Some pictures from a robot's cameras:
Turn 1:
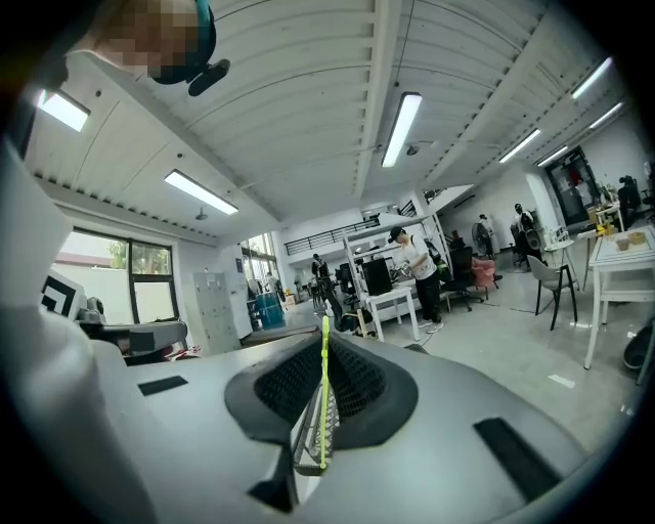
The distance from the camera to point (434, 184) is 3.2 metres.
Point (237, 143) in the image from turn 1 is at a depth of 1.4 metres.
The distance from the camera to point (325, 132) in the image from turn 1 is 1.6 metres.
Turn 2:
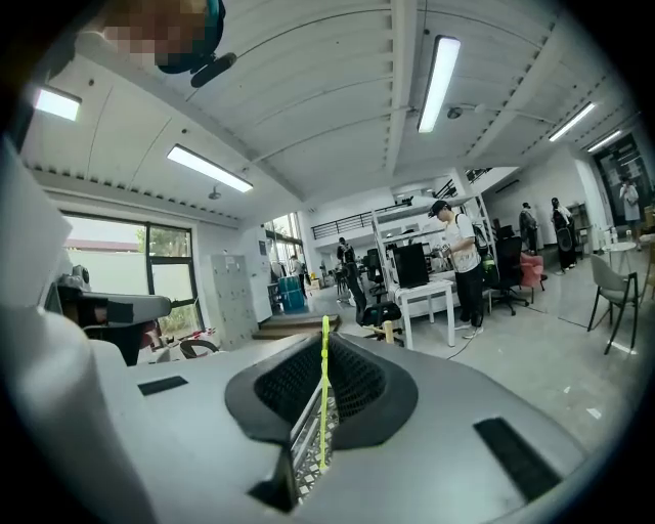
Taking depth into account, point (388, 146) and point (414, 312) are 2.6 metres apart.
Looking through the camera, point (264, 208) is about 3.4 metres away.
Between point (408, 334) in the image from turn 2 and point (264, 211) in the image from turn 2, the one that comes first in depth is point (408, 334) in the image from turn 2.
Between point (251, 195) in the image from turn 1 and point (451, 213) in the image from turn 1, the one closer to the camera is point (251, 195) in the image from turn 1.
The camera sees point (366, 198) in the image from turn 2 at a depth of 5.4 metres.
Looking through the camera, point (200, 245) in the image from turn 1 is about 3.1 metres away.
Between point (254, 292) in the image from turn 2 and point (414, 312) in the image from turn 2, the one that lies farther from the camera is point (254, 292) in the image from turn 2.
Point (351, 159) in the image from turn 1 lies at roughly 2.2 metres from the camera.
